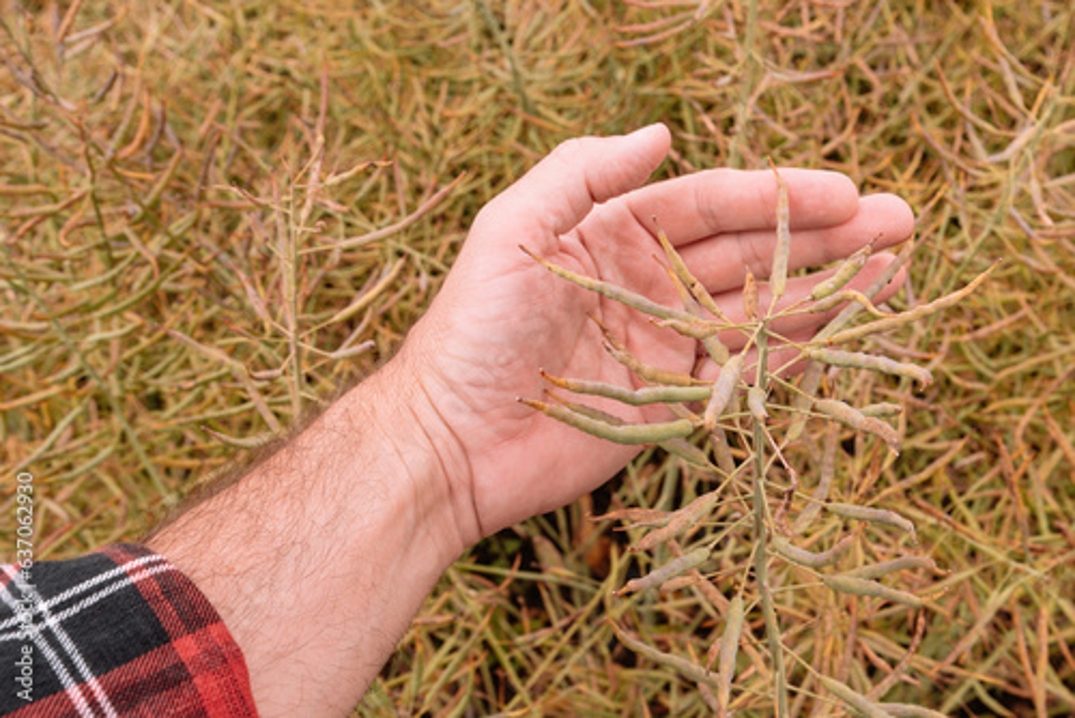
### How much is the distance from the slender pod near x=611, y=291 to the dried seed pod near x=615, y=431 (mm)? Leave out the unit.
53

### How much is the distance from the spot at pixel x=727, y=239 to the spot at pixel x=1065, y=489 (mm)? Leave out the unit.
218

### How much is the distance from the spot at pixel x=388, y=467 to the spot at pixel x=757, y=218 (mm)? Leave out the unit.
205

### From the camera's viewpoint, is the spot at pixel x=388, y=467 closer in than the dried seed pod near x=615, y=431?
nope

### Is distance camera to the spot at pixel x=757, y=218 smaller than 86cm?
yep

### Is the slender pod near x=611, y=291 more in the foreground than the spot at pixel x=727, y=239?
yep

